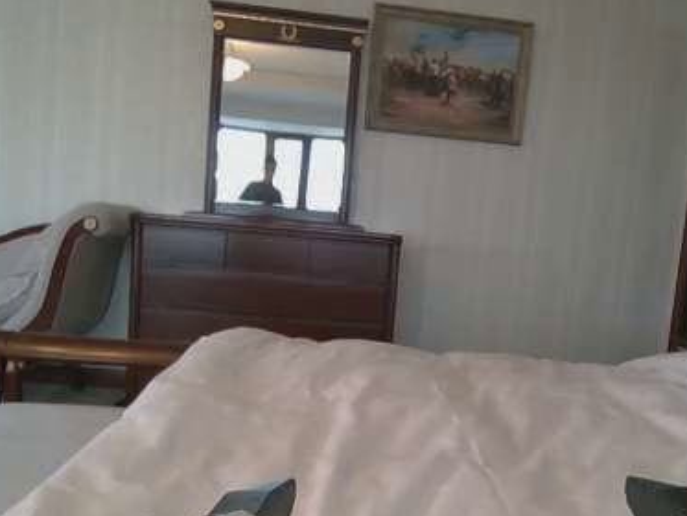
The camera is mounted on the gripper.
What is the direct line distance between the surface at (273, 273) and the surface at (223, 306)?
roughly 0.262 m
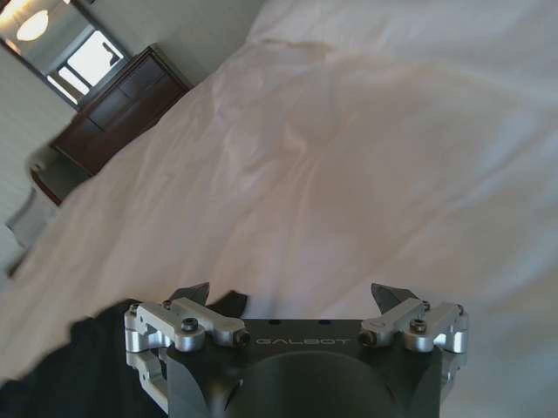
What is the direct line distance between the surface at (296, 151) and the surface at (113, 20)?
roughly 3.231 m
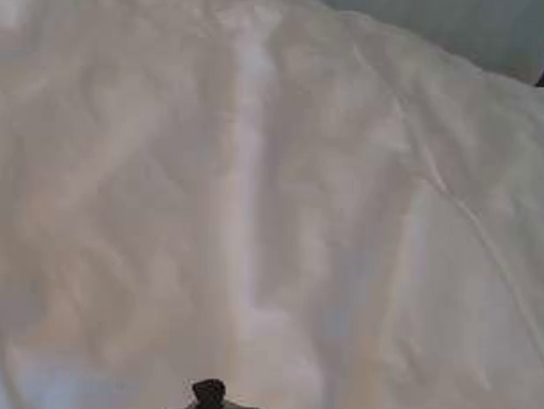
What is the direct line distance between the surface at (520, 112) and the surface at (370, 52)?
roughly 0.260 m
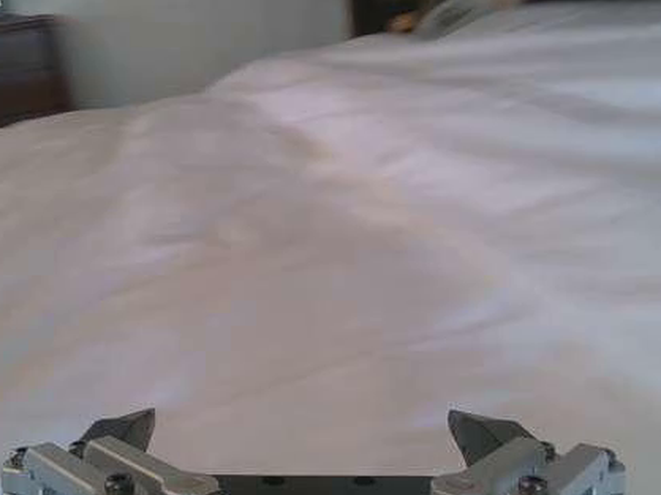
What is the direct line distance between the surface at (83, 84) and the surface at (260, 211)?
roughly 3.075 m
